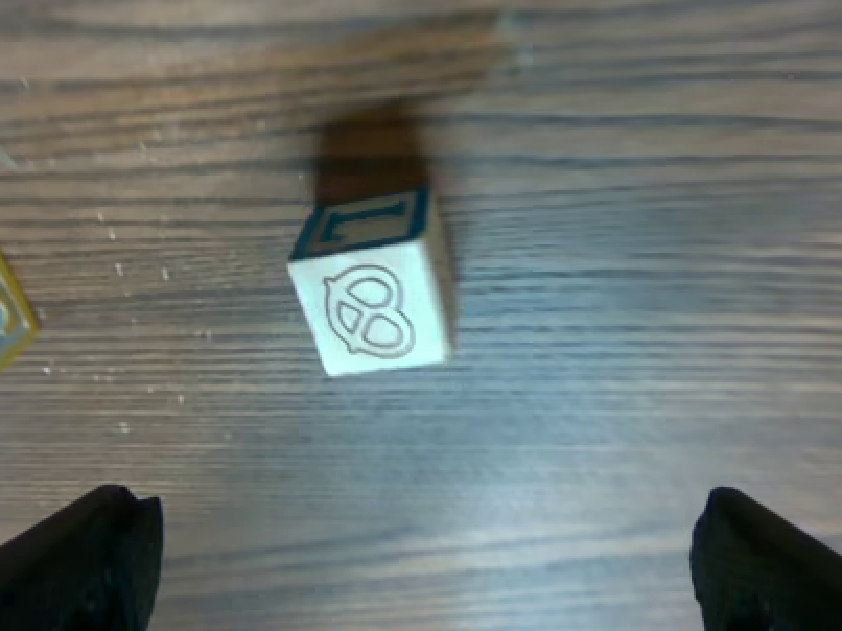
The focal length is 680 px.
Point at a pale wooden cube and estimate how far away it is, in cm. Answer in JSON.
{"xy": [368, 266], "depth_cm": 13.8}
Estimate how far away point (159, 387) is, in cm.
20.1
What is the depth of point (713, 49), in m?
0.139
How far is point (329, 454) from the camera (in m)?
0.207
